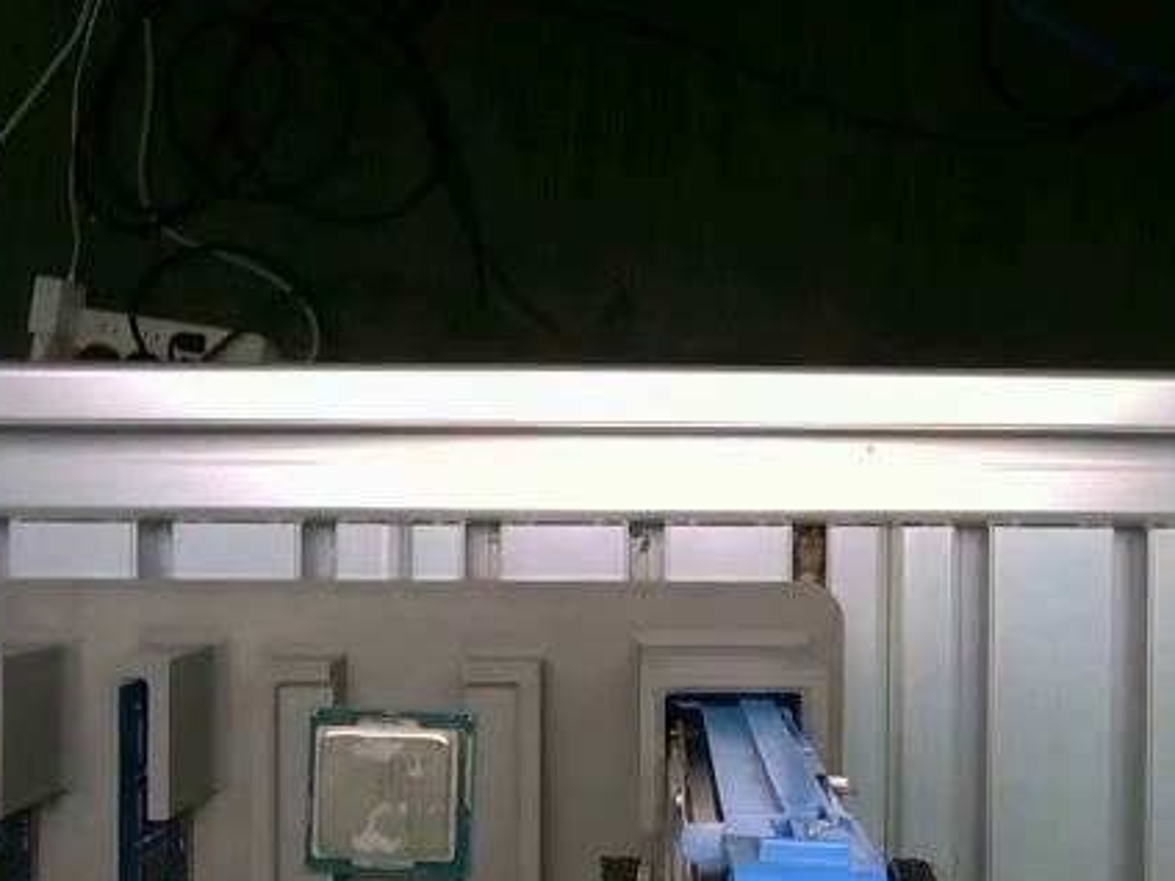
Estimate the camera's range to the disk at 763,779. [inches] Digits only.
6.6
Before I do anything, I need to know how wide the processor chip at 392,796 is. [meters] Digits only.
0.036
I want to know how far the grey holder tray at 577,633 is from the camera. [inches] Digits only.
10.2
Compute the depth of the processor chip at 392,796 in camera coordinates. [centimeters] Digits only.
24.5
